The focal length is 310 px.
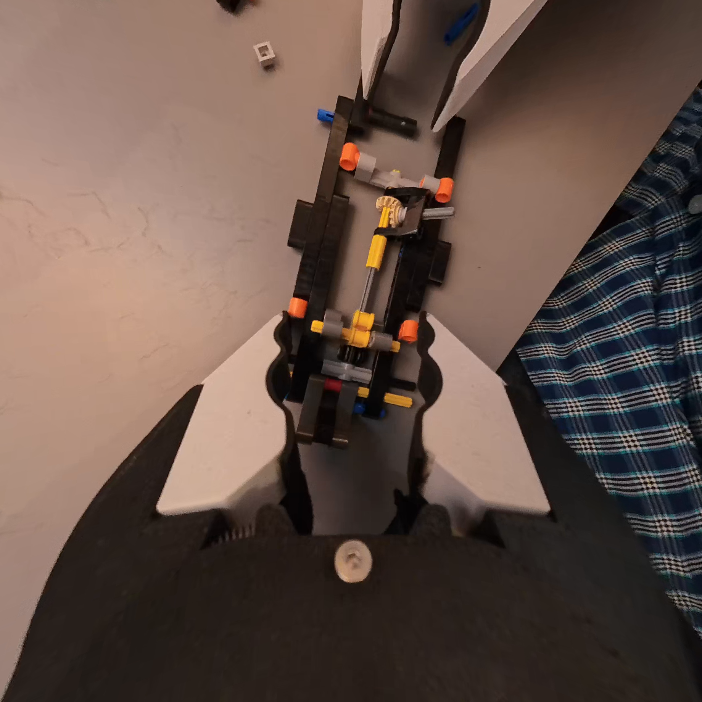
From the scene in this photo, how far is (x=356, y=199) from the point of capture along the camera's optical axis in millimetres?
157

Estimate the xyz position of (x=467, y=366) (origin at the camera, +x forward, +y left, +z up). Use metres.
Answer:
(0.098, -0.037, -0.005)

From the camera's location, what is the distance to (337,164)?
14.9 centimetres

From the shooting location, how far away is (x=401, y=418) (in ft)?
0.526

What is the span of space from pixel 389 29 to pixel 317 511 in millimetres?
215

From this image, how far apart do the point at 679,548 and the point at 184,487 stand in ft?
0.730

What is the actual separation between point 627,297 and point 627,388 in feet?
0.184

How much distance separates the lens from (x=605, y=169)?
0.173 meters

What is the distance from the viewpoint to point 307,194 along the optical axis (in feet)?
0.509

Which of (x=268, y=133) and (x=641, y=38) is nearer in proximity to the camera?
(x=268, y=133)

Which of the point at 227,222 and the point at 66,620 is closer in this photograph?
the point at 66,620

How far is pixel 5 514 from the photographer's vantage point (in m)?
0.140

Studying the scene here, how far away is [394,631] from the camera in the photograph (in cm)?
4.2

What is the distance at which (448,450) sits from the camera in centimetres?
7.1

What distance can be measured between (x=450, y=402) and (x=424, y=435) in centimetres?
1.5

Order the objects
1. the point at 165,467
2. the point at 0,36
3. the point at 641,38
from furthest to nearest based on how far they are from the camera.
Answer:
the point at 641,38, the point at 0,36, the point at 165,467

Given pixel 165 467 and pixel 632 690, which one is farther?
pixel 165 467

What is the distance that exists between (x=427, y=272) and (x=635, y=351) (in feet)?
0.417

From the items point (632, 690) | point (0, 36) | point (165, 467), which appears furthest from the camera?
point (0, 36)

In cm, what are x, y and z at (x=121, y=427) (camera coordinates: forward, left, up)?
(14.6, 10.7, -3.6)

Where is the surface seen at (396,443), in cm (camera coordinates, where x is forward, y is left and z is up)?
(16.0, -2.4, -4.8)

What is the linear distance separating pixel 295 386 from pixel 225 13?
186 mm

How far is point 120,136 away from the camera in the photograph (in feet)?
0.476
